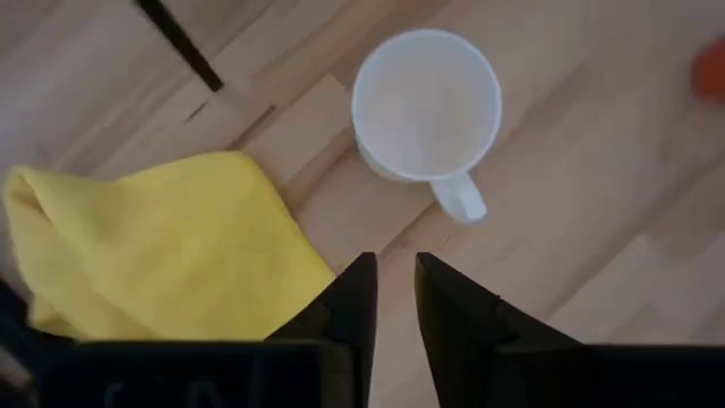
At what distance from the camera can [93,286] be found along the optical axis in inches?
9.56

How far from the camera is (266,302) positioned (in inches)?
10.93

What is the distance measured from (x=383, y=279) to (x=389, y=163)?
0.124 metres

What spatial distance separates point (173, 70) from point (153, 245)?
148mm

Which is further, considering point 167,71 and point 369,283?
point 167,71

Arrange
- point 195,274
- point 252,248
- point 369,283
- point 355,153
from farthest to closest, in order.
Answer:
point 355,153
point 252,248
point 195,274
point 369,283

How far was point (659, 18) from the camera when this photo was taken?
0.995ft

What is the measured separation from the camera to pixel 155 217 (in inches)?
9.83

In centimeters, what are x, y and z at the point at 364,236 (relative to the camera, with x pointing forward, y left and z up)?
(30.2, 0.1, -2.3)

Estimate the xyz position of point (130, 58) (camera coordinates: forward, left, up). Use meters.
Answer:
(0.295, 0.190, 0.121)

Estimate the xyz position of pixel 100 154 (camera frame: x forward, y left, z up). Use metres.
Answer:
(0.296, 0.216, 0.043)

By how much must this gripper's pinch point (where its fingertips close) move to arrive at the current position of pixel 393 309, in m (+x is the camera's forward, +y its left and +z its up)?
(0.194, -0.014, -0.066)

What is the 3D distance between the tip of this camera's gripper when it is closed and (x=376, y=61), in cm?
14.4

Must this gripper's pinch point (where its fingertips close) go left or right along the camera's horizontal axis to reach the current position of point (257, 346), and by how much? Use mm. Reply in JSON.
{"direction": "left", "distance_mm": 20}

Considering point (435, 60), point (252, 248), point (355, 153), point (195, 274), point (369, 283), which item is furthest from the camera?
point (355, 153)

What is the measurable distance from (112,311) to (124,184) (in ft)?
0.290

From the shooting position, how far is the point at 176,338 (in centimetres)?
24.9

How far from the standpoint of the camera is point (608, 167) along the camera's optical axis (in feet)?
1.000

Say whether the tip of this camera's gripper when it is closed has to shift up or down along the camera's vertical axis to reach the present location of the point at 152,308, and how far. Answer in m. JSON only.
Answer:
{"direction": "down", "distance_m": 0.048}

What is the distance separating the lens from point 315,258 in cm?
29.7

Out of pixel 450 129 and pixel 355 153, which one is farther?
pixel 355 153

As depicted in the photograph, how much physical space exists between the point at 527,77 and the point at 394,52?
150 millimetres

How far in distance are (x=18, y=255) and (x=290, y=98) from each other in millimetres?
224

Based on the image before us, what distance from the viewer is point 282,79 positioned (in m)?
0.298

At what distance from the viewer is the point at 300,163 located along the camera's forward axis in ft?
0.984

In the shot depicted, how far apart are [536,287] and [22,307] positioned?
405 millimetres

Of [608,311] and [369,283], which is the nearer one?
[369,283]
